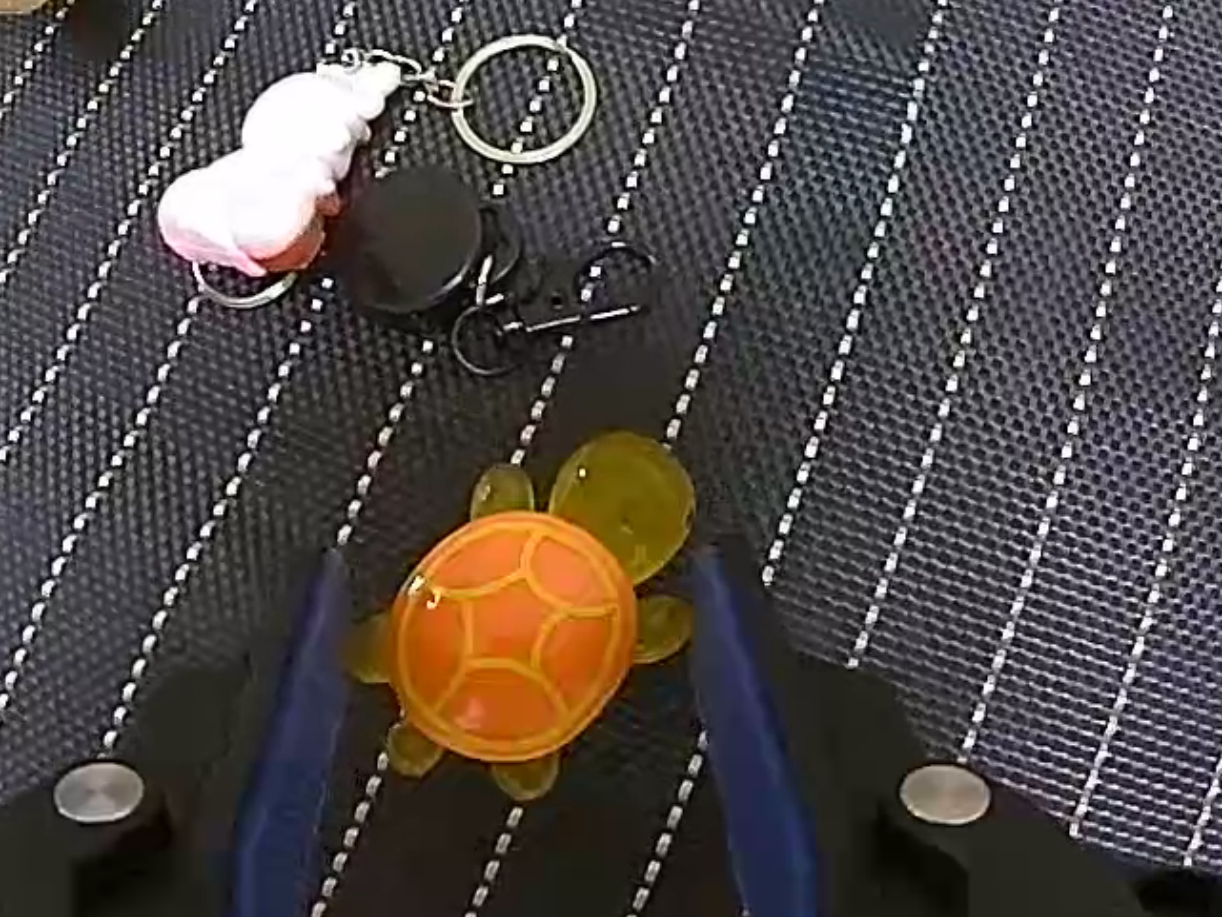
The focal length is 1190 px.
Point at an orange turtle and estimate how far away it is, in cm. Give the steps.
Location: (515, 630)
Edge pixels: (452, 534), (616, 688)
Span in pixels = √((616 - 452)² + (688 - 534)²) = 225 px
Actual span ≈ 2.3 cm
Distance from the camera = focal length · actual span / span in pixels = 1190 · 2.3 / 225 = 12.2 cm
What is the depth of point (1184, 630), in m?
0.15
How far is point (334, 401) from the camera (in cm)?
18.0
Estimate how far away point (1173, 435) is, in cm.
16.0
